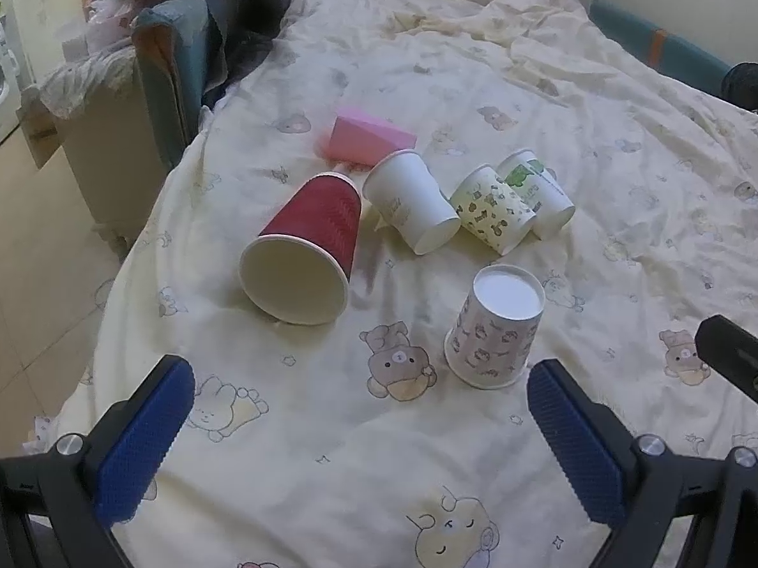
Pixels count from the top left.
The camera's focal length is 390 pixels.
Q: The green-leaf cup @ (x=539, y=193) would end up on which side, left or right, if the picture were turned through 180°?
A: Left
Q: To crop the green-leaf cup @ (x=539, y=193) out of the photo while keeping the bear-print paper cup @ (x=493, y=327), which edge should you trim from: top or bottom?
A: Top
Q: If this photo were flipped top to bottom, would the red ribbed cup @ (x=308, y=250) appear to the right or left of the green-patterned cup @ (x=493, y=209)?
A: Left
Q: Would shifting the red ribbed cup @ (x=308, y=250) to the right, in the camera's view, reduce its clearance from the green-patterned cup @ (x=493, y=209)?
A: Yes
